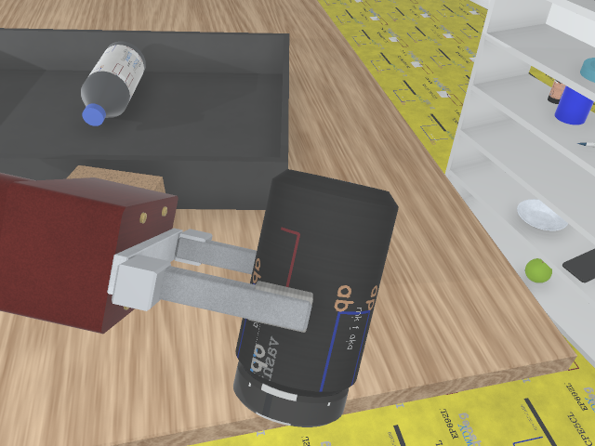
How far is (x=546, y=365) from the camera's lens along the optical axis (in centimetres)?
50.4

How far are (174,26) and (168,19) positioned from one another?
0.159 feet

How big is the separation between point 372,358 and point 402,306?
7.6 centimetres

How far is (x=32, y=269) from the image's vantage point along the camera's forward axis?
0.696 ft

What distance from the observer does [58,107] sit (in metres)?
0.838

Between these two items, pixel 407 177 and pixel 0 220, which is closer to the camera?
pixel 0 220

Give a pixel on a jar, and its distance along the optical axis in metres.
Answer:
(343,280), 0.223 metres

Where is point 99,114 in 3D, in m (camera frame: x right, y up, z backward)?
(-0.288, 0.158, -0.746)

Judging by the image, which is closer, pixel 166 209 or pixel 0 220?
pixel 0 220

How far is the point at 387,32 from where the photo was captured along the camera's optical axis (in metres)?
3.148

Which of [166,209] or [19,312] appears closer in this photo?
[19,312]

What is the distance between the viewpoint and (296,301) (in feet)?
0.685

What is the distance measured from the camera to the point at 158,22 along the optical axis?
1135 millimetres

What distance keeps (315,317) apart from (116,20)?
1116 millimetres

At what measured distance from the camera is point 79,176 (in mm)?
583

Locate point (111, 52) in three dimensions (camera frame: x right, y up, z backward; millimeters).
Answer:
(-306, 280, -838)

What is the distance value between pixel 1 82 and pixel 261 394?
89.6 centimetres

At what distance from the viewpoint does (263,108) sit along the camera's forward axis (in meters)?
0.851
